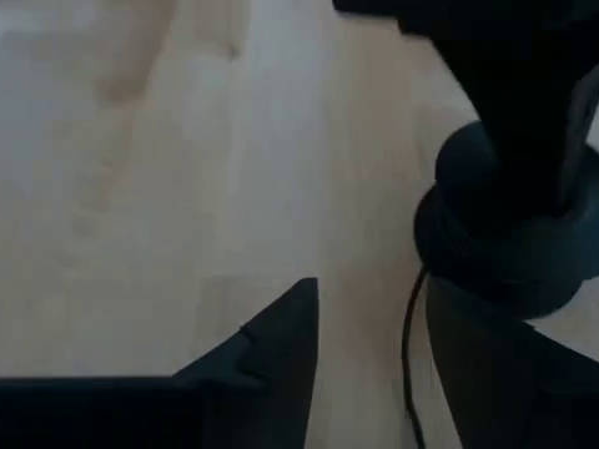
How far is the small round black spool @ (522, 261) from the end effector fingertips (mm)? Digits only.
50
